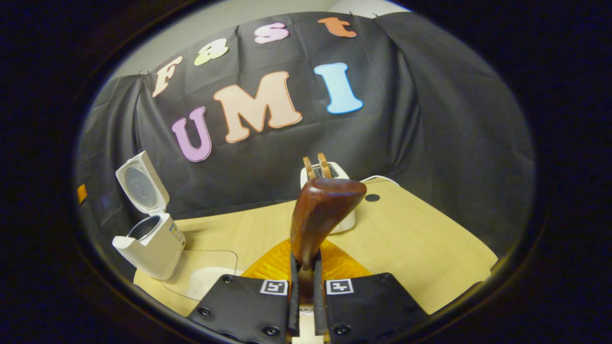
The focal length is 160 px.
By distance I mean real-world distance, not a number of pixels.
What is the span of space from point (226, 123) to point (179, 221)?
689mm

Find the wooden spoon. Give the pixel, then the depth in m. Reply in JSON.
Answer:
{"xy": [319, 215], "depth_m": 0.075}

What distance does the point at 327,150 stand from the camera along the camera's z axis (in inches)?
27.03

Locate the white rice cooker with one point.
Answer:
[153, 243]

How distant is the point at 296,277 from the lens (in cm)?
7.6

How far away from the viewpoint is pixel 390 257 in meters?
0.266

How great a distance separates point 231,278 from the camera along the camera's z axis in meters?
0.062

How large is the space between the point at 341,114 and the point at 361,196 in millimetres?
661

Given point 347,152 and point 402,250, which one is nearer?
point 402,250

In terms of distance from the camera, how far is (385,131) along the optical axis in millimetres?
637

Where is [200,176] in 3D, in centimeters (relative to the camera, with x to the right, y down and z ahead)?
(-58.3, 0.4, 70.3)

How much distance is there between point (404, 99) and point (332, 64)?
16.15 inches

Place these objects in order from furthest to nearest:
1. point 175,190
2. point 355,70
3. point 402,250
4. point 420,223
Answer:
1. point 175,190
2. point 355,70
3. point 420,223
4. point 402,250

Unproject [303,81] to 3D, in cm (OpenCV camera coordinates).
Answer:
(-1.1, -49.3, 58.7)

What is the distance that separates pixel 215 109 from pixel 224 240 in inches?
26.19

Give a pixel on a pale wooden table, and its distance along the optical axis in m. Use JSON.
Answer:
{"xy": [420, 248], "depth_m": 0.251}

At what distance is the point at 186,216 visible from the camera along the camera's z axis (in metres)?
0.744

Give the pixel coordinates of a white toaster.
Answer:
(345, 220)

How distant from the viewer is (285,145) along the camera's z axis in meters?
0.685

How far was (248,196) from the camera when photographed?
0.767 meters

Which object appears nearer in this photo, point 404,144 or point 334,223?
point 334,223
